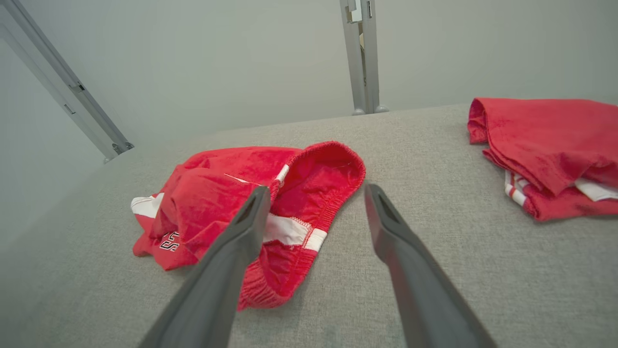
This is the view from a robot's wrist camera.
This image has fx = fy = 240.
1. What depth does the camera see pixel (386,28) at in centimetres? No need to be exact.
roughly 56 centimetres
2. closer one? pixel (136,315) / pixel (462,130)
pixel (136,315)
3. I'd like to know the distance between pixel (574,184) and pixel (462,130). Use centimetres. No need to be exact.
roughly 14 centimetres
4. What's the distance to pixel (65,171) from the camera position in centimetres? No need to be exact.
roughly 76 centimetres
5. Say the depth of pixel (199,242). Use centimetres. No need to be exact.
roughly 18 centimetres
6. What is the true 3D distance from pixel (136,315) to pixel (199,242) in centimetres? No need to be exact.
roughly 13 centimetres
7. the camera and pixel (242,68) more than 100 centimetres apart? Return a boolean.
false
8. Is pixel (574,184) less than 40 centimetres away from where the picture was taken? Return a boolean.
true
